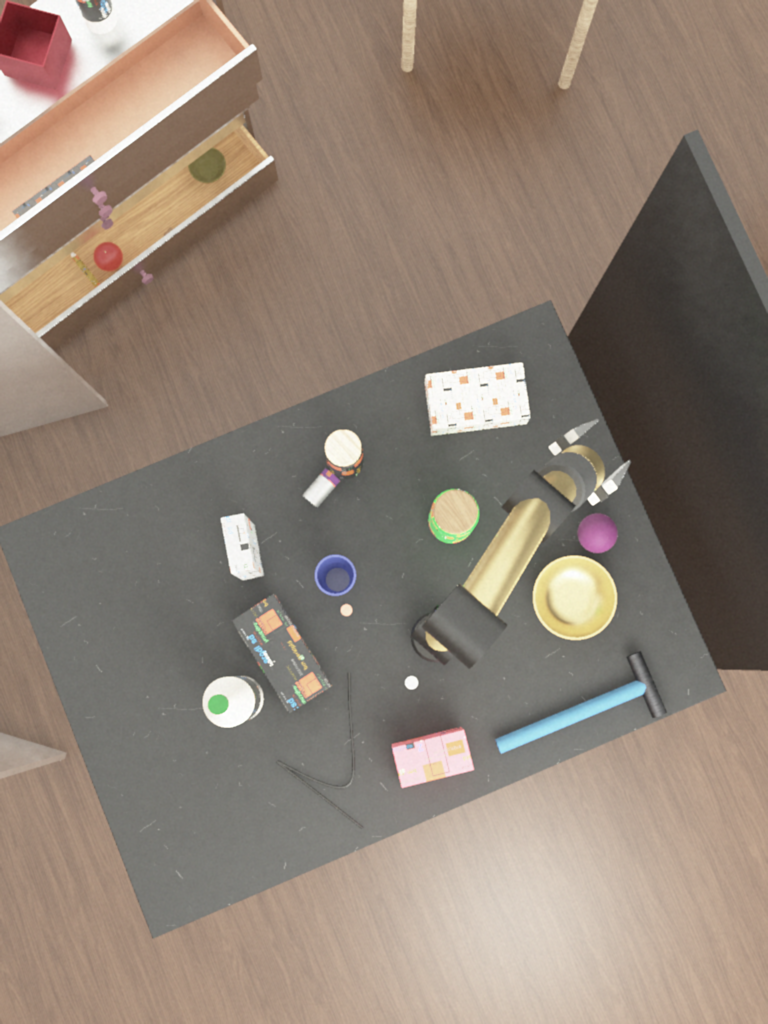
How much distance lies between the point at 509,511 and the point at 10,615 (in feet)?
5.359

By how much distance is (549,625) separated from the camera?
2.090 m

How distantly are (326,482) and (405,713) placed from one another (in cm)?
41.3

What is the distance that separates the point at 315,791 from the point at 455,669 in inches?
12.25

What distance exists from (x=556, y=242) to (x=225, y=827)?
159.9cm

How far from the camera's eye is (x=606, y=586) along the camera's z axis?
210.2 cm

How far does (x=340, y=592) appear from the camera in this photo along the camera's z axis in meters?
2.042

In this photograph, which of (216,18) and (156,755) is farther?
(216,18)

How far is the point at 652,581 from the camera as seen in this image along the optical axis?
83.77 inches

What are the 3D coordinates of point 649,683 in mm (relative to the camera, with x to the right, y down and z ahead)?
(445, 287, 2081)

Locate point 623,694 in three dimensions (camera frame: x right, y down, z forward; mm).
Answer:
(401, 305, 2080)

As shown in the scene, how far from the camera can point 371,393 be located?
216.5 centimetres

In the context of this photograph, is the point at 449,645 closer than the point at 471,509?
Yes

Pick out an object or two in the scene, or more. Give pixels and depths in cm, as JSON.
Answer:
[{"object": "box", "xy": [432, 757], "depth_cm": 200.8}, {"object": "bowl", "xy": [574, 597], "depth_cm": 212.0}]

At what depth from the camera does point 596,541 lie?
2074 mm

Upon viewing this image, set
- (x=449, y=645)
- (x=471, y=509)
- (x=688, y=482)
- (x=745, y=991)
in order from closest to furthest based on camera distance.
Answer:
1. (x=449, y=645)
2. (x=471, y=509)
3. (x=688, y=482)
4. (x=745, y=991)

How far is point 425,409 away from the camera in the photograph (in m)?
2.162

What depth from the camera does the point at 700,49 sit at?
9.838 ft
